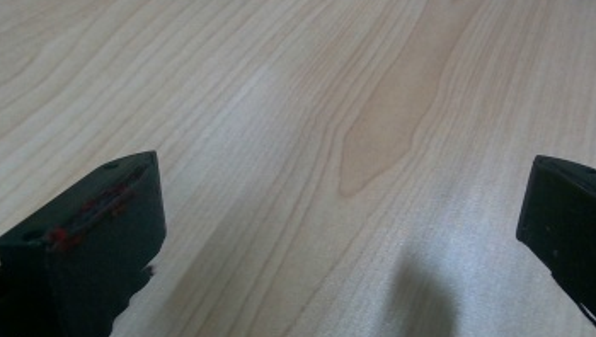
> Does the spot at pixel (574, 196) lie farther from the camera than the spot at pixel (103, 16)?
no
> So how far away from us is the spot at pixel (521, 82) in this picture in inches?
6.2
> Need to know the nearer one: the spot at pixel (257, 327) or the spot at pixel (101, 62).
spot at pixel (257, 327)
